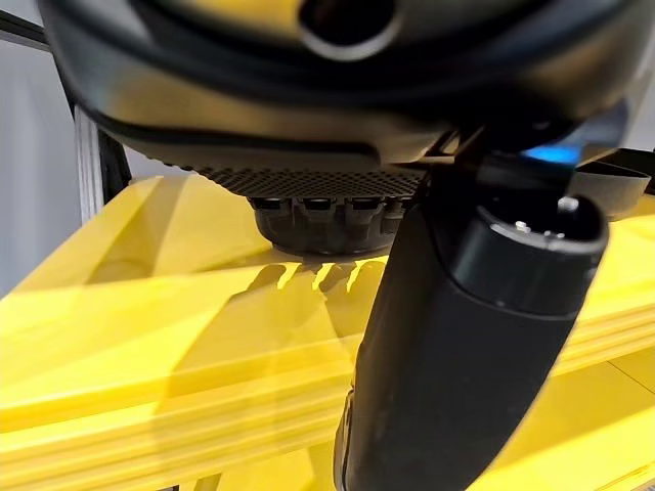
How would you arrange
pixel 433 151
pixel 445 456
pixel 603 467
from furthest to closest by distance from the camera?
1. pixel 603 467
2. pixel 445 456
3. pixel 433 151

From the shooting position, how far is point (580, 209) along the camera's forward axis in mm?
62

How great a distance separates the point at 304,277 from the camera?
0.164 meters

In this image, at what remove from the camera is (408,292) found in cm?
7.2

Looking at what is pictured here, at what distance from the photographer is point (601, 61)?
0.043 m

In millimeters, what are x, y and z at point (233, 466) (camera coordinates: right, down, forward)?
(-42, 81, 125)

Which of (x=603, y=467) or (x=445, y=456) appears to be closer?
(x=445, y=456)

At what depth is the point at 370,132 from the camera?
55 mm

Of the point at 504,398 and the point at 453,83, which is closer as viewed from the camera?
the point at 453,83

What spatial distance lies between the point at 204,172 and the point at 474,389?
0.080 meters

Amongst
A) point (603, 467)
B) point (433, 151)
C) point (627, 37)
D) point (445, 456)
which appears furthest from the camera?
point (603, 467)

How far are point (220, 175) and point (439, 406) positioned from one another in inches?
3.07

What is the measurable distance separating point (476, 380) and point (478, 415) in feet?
0.038

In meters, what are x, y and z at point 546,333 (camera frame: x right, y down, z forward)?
(0.041, 0.014, 0.063)

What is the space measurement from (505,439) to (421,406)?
0.074 feet

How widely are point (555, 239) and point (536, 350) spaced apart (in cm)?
2.4

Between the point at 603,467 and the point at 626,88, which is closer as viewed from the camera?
the point at 626,88

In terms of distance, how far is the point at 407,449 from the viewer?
84 mm

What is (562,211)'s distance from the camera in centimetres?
6.1

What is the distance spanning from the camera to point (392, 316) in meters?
0.078

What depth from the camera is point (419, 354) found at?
2.78 inches

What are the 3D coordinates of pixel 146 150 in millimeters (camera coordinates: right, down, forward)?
(-38, -22, 61)

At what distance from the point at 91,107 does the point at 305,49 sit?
1.50 inches
